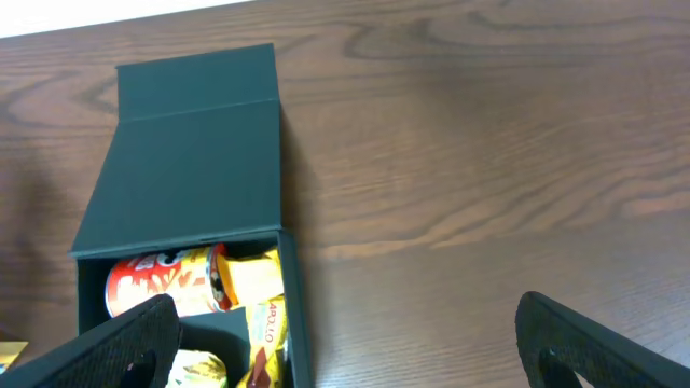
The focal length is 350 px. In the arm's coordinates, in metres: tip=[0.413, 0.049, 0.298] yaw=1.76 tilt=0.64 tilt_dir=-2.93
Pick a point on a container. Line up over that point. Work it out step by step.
Container: at (293, 313)
Spot straight below the gripper: (348, 279)
Error right in the image ≈ -0.054 m
Error up in the image ≈ -0.031 m
Image right, in the arm's axes = (cos(yaw), sin(yaw)) = (cos(1.76), sin(1.76)) = (-0.188, 0.982)
Image up, in the arm's axes = (-sin(yaw), cos(yaw)) = (-0.982, -0.188)
Move = error right * image right + error up * image up = -0.054 * (-0.188, 0.982) + (-0.031) * (-0.982, -0.188) = (0.041, -0.047) m
New position = tip + move = (0.413, 0.049) + (0.041, -0.047) = (0.454, 0.002) m
Distance to move = sqrt(0.041^2 + (-0.047)^2) = 0.062 m
Lined up to begin with (within 0.02 m)? 0.062 >= 0.02, so no
